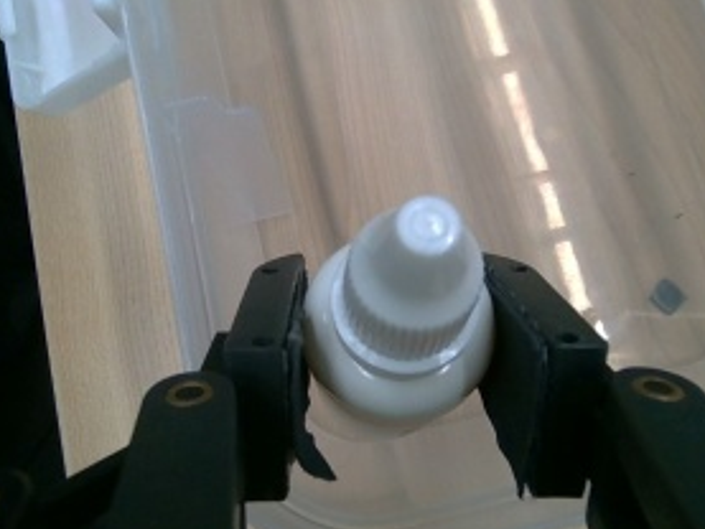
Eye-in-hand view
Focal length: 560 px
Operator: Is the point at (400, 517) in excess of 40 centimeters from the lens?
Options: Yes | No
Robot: No
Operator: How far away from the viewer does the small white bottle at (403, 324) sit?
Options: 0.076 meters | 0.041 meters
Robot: 0.076 meters
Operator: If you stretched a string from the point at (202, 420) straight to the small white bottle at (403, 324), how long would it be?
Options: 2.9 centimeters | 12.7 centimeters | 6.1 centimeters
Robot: 2.9 centimeters
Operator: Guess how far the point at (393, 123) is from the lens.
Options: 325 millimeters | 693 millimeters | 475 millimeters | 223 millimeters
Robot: 223 millimeters
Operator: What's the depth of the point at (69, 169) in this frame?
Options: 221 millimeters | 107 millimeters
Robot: 221 millimeters
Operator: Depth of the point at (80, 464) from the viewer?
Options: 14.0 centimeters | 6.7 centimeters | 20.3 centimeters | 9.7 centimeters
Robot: 20.3 centimeters
